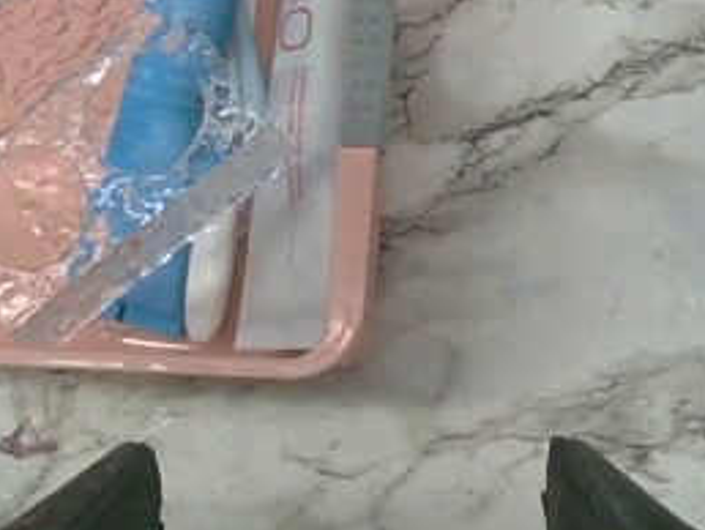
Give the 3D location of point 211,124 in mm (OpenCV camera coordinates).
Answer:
(-40, -40, 314)

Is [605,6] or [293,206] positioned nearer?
[293,206]

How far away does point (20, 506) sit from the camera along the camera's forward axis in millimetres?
398

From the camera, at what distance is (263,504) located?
0.376 m

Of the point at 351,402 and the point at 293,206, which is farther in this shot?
the point at 351,402

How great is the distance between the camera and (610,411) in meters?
0.353

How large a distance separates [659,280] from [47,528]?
28.1cm

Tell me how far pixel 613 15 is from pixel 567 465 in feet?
0.905

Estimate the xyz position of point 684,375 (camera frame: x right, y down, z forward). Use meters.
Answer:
(0.110, 0.037, 0.349)

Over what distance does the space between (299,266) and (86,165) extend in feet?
0.238

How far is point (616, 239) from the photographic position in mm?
361

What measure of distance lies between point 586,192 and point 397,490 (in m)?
0.121

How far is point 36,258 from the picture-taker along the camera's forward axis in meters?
0.318

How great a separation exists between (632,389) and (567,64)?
11.5 centimetres

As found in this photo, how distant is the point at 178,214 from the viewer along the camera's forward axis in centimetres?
32.0

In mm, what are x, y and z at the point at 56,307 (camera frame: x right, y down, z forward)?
(-87, 13, 320)

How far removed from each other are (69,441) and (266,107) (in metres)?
0.144

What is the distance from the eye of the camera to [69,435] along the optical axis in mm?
397

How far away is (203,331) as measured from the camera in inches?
14.72

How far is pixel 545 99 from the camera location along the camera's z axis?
37.4cm
